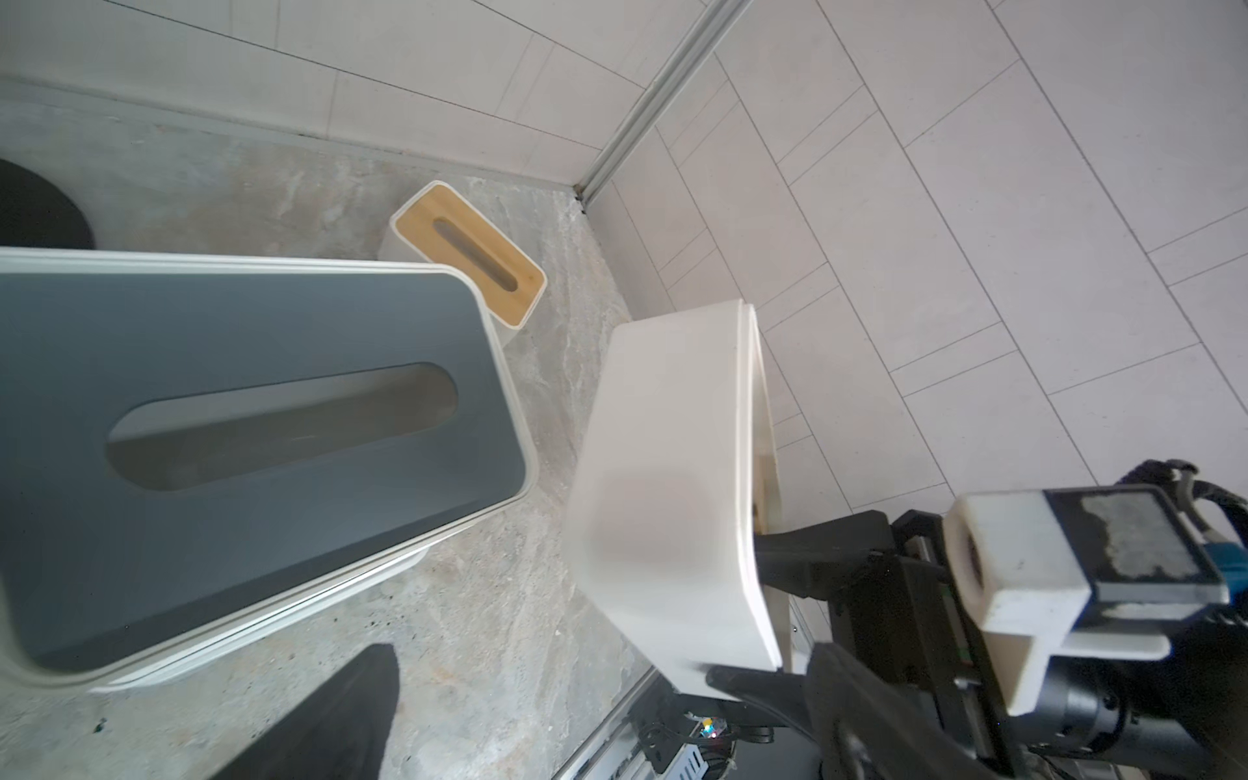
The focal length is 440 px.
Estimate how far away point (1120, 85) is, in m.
0.438
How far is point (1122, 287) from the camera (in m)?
0.464
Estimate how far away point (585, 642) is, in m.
0.499
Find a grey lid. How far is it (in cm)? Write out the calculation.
Pixel: (270, 337)
Edges: (262, 274), (263, 599)
Apparent size = √((263 - 262)² + (599 - 274)²) = 325 px
Physical size ≈ 11.4 cm
Distance = focal length × physical size / apparent size = 440 × 11.4 / 325 = 15.4 cm
